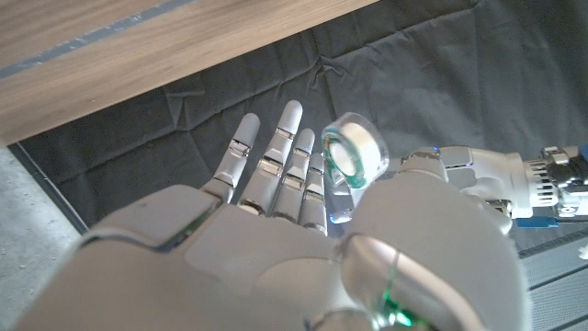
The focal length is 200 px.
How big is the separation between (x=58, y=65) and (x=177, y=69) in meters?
0.18

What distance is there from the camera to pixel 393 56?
21.09 inches

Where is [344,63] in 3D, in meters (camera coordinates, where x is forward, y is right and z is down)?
(0.535, 0.122, -0.264)

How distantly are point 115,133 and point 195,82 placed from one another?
0.24 metres

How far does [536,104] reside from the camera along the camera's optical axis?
22.99 inches

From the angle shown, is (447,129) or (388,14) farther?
(447,129)

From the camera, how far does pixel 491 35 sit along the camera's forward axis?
534 mm

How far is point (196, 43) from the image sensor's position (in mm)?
334

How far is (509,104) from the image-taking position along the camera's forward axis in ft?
1.90

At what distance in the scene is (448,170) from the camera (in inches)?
8.89

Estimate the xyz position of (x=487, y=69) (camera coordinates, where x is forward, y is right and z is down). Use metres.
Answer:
(0.555, 0.517, -0.260)

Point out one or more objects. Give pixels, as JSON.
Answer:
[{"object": "tape roll", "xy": [355, 154]}]

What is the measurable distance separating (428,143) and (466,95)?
153mm

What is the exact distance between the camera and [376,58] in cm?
53.5

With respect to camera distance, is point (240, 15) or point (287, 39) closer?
point (240, 15)

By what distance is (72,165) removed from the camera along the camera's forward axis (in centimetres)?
53.5

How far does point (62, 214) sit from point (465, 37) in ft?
3.83

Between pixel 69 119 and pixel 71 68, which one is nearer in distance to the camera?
pixel 71 68
